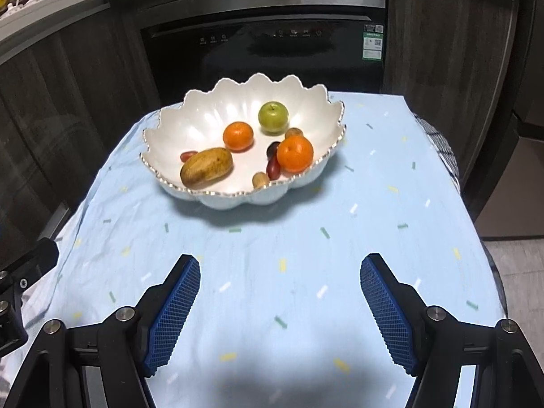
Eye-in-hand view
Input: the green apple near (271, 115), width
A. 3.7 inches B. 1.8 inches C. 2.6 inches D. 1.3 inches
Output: B.
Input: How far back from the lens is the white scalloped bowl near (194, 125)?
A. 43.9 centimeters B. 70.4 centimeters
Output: A.
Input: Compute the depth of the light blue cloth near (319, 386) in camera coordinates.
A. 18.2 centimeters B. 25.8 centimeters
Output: A.
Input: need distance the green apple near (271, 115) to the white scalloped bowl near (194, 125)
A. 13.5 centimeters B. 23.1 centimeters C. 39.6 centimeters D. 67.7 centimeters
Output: A.
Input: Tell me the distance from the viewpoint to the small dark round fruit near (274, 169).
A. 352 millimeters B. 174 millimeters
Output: A.
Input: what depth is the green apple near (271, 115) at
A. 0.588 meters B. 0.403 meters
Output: B.
